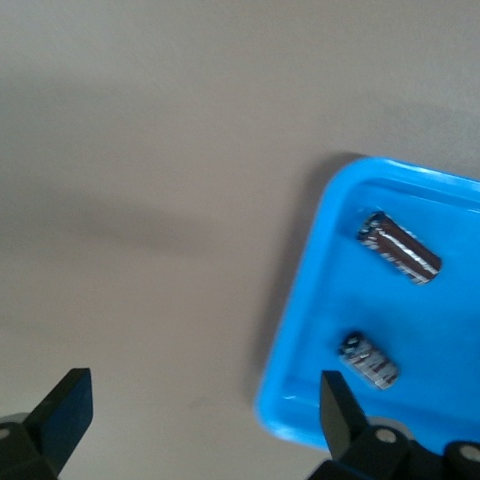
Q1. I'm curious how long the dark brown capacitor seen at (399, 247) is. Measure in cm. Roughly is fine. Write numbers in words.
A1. Seven centimetres

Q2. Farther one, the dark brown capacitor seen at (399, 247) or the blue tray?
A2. The blue tray

